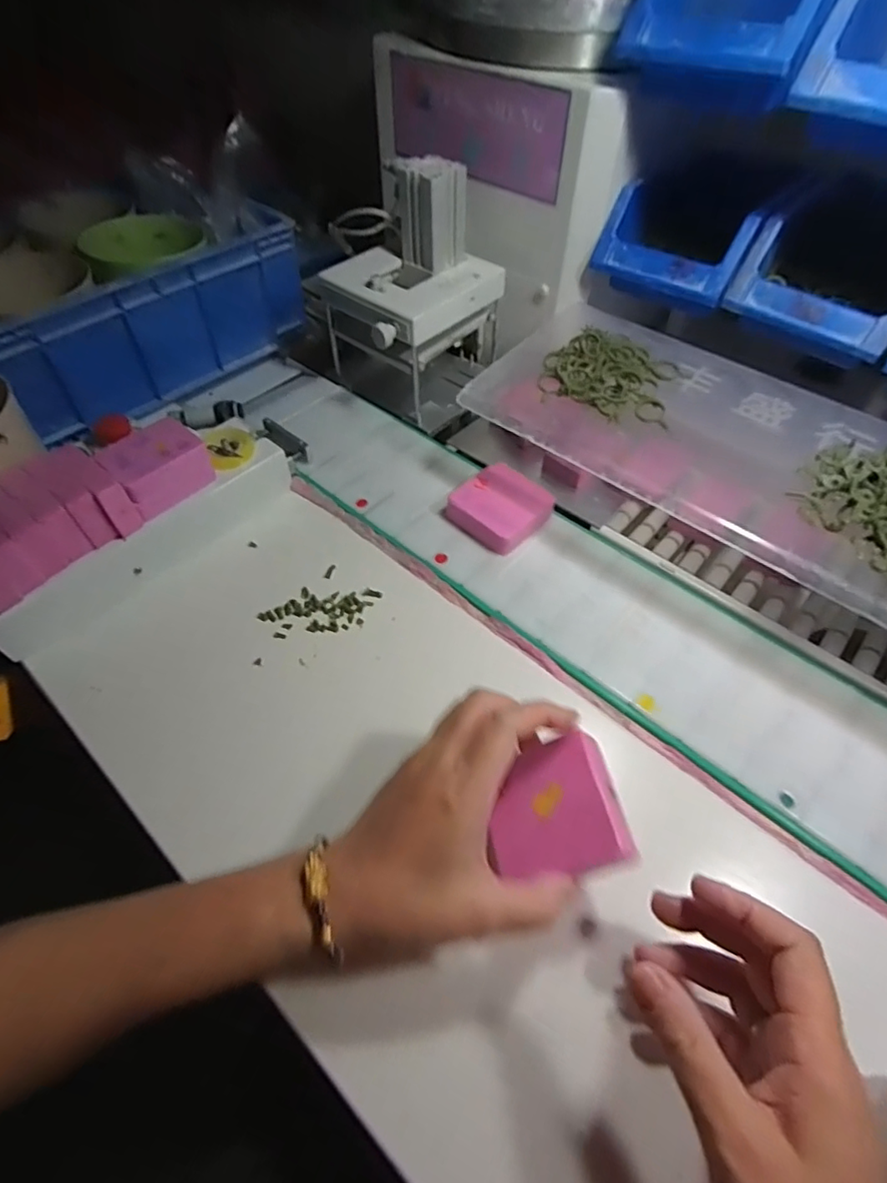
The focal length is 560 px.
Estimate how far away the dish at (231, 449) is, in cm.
48.1
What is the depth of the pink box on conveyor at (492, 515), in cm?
47.9
